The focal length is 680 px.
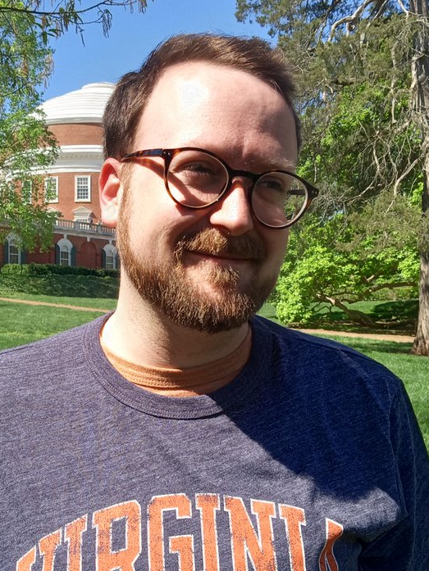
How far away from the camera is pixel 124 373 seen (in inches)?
60.0

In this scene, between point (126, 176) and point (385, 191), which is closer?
point (126, 176)

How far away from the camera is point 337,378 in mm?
1567

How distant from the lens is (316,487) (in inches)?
55.0

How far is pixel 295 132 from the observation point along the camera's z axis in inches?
64.3

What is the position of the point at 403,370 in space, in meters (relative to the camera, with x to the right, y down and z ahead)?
(3.86, 1.77, 14.25)

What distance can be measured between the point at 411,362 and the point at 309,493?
14980 millimetres

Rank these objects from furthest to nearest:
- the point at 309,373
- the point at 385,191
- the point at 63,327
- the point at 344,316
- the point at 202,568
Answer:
the point at 344,316
the point at 63,327
the point at 385,191
the point at 309,373
the point at 202,568

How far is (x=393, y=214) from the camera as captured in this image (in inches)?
627

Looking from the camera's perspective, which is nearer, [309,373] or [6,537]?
[6,537]

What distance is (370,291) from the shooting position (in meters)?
23.2

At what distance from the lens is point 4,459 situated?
1.39m

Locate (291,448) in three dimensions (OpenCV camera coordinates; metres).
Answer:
(0.16, 0.35, 1.44)

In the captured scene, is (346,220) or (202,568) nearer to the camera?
(202,568)

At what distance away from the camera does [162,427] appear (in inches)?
56.2

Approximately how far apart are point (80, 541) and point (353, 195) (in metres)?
17.2

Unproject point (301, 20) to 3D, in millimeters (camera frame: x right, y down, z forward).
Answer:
(2164, -6712, 18405)

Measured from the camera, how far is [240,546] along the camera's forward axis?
4.29ft

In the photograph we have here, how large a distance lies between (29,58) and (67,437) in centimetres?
488

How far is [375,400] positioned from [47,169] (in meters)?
50.4

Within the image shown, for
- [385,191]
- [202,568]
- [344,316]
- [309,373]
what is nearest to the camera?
[202,568]

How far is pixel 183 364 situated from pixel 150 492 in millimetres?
300

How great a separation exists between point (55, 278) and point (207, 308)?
42.3 m
